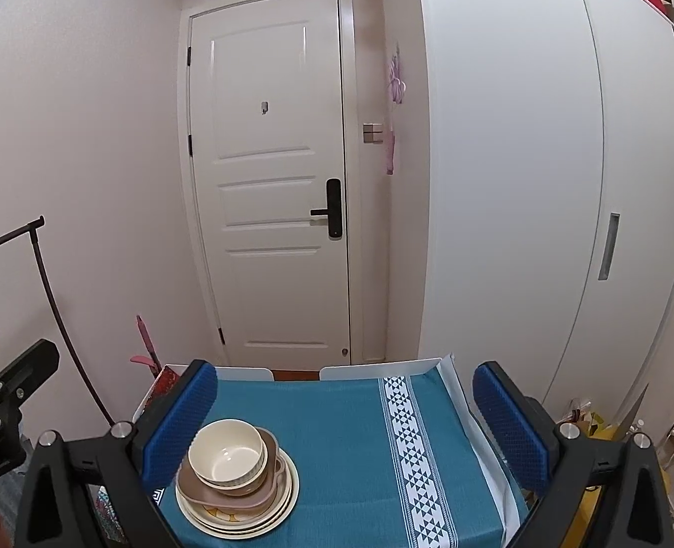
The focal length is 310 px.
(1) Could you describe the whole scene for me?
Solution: A table with a teal cloth and a patterned white strip stands in a room, with a stack of bowls and plates on it. Behind it are a closed white door and tall white cabinet doors. Two black gripper arms with blue pads reach in from the lower left and right.
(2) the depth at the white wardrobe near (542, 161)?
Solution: Looks like 20.8 inches.
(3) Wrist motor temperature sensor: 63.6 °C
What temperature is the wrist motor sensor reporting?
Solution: The wrist motor sensor is reporting 63.6 °C.
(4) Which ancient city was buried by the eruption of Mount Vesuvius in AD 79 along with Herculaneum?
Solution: Pompeii
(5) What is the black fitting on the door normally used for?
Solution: It is normally used for opening and locking the door.
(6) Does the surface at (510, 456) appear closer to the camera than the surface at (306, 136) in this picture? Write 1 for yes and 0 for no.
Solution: 1
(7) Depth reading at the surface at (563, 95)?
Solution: About 18.1 inches from the camera.
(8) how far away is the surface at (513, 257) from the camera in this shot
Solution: Close to 24.6 inches.
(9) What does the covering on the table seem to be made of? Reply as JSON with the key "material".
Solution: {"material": "fabric"}
